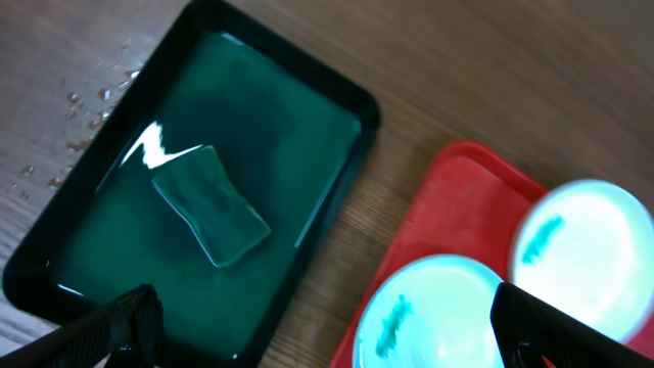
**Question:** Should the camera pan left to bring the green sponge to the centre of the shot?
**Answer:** Yes.

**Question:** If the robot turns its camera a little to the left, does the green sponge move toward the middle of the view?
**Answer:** Yes.

